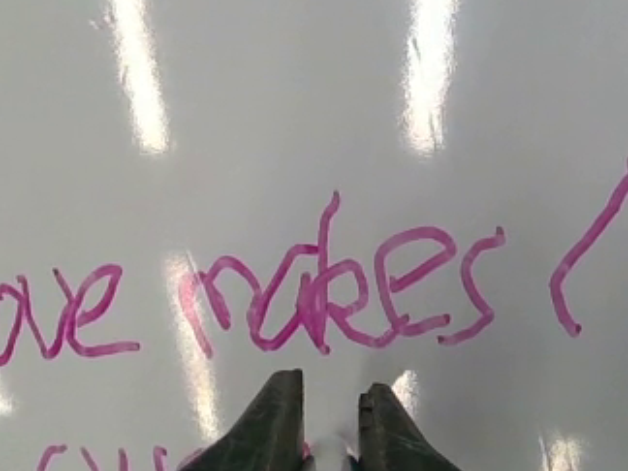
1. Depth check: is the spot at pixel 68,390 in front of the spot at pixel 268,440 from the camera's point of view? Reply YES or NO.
NO
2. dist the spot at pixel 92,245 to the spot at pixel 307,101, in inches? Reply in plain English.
Looks like 2.9 inches.
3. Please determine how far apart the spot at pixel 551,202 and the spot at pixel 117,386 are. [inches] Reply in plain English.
About 5.1 inches, straight-line.
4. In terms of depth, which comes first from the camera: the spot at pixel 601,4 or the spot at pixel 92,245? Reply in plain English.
The spot at pixel 601,4 is closer.
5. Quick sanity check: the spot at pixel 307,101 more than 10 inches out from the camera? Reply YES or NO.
NO
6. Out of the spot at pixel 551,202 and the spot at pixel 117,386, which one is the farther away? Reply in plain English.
The spot at pixel 117,386, by depth.
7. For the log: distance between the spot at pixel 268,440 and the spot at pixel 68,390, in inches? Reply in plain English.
The distance is about 5.3 inches.
